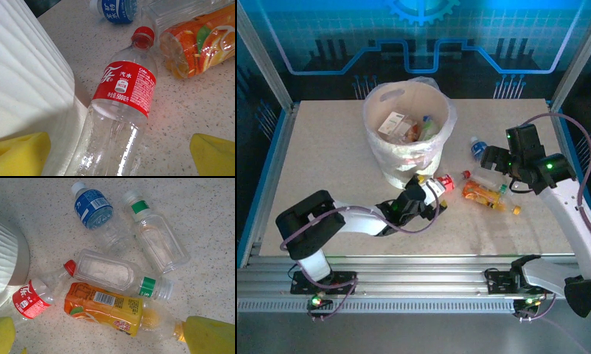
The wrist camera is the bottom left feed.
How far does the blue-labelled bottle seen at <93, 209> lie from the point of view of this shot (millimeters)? 303 mm
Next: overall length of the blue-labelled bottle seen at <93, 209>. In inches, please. 6.6 in
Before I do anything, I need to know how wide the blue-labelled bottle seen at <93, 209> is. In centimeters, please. 6.1 cm
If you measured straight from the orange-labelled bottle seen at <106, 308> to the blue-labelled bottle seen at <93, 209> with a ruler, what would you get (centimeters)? 17.0 cm
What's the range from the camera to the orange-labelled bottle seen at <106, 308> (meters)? 0.270 m
